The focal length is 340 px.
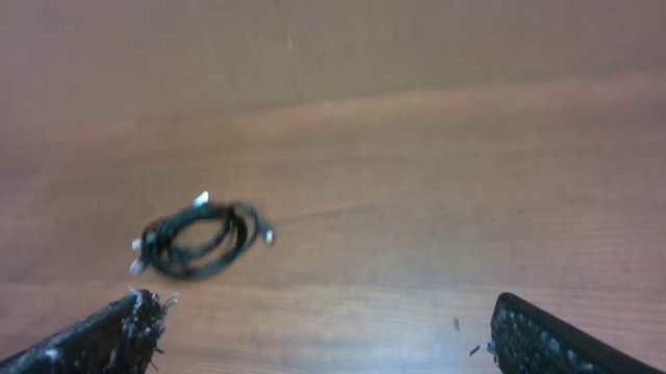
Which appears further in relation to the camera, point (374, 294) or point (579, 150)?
point (579, 150)

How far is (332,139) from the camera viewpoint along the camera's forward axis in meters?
0.562

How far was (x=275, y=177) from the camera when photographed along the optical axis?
1.737 ft

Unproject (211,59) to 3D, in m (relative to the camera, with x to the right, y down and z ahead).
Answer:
(-0.213, -0.227, 0.606)

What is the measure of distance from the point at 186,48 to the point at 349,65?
0.289 meters

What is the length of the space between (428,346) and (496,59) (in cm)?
46.1

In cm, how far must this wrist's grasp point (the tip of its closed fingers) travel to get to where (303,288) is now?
31.7

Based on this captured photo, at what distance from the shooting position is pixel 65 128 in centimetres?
76.2

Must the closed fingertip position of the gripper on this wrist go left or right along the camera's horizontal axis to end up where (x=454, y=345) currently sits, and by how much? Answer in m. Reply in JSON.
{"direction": "right", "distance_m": 0.122}

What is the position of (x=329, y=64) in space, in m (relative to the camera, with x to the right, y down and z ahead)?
(-0.001, -0.211, 0.590)

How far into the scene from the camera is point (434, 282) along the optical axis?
1.227 ft

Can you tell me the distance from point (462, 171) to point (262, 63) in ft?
1.270

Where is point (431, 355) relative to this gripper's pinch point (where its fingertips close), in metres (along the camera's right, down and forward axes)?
(0.099, 0.132, 0.232)

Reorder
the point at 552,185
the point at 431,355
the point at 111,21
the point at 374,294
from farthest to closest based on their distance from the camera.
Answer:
1. the point at 111,21
2. the point at 552,185
3. the point at 374,294
4. the point at 431,355

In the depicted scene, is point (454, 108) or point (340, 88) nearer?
point (454, 108)

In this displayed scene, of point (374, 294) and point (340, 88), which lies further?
point (340, 88)

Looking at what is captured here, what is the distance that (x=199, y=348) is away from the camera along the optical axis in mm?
374

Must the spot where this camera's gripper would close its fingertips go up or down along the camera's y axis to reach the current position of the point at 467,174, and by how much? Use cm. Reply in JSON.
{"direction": "up", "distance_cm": 5.0}

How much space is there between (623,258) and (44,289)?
72.4 centimetres

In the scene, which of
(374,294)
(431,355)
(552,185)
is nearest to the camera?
(431,355)

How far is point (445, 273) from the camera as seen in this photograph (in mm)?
378

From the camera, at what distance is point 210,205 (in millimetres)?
510

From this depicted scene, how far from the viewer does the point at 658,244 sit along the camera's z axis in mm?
355

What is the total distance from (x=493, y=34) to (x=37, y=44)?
80.1cm

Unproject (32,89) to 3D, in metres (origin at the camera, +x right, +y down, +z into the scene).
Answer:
(-0.625, -0.201, 0.704)

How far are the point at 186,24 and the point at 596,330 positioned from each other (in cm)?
68.3

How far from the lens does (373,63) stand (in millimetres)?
580
